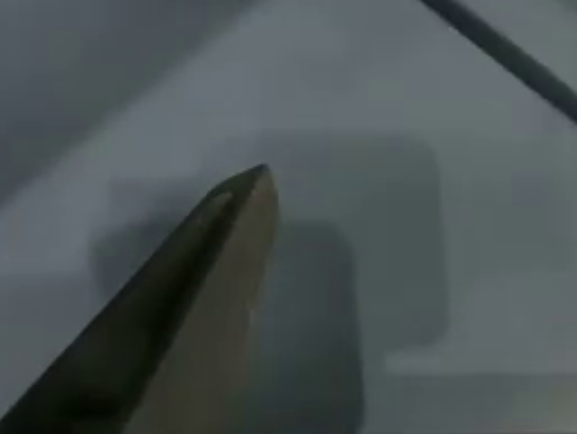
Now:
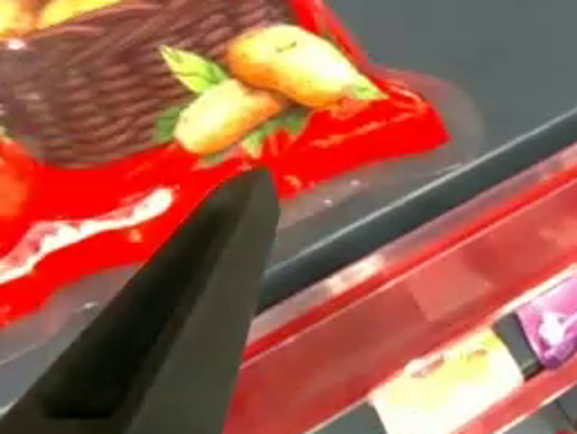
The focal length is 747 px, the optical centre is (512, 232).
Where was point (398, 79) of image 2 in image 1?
out of view
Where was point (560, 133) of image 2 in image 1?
out of view
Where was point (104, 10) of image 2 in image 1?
out of view
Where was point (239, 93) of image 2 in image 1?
out of view
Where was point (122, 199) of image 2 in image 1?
out of view
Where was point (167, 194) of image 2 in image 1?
out of view
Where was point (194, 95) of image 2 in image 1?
out of view
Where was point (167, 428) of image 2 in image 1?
on the gripper
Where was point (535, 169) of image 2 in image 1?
out of view
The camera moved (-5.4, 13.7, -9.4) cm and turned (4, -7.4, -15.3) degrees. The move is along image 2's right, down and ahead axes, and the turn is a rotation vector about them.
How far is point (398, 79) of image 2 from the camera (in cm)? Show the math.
In image 1: out of view, so can't triangulate
Depth by eye ≈ 19.5 cm
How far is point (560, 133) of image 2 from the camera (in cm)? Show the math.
In image 1: out of view, so can't triangulate
Depth by eye ≈ 20.2 cm
